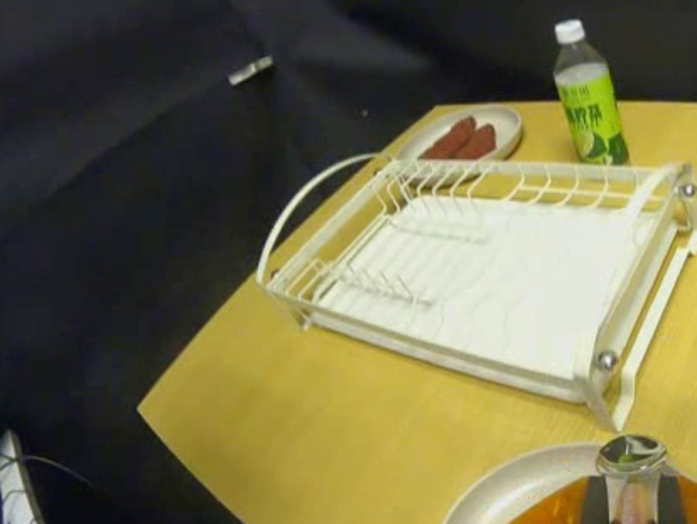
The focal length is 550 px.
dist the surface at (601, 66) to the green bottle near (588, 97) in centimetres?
around 4.1 centimetres
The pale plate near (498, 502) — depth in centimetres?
around 34.4 centimetres
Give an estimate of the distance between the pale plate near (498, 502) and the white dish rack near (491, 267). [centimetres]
around 27.4 centimetres
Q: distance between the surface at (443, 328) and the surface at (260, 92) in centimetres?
around 82.6 centimetres
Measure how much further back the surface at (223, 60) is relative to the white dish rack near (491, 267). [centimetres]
around 52.2 centimetres
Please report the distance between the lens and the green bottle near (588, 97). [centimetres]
around 51.0 centimetres
